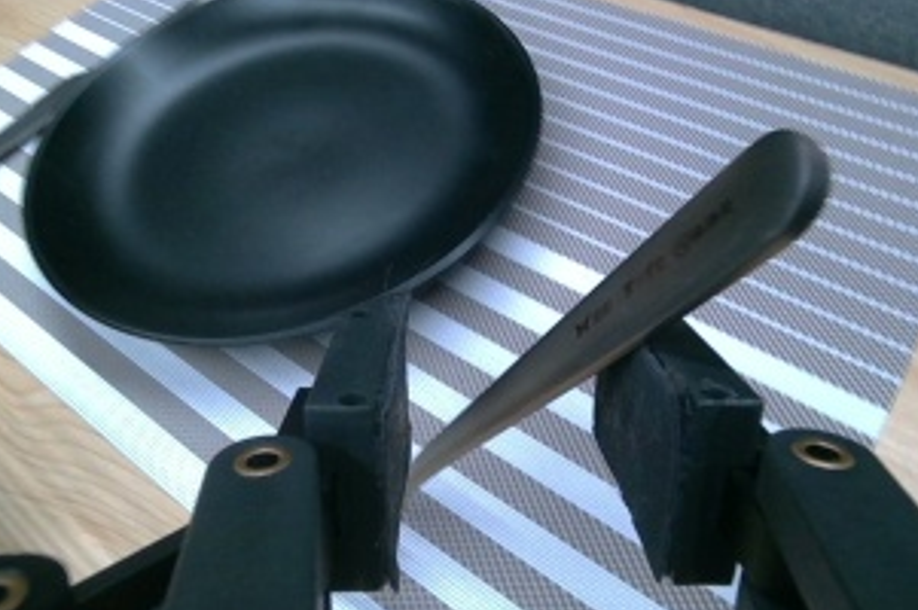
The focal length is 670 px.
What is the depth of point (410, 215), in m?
0.259
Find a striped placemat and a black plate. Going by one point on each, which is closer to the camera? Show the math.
Striped placemat: pixel (529, 590), depth ≈ 18.9 cm
Black plate: pixel (282, 160), depth ≈ 28.5 cm
Depths: 18.9 < 28.5
Closer to the camera: striped placemat
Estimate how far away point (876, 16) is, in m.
1.294
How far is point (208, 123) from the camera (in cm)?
30.1
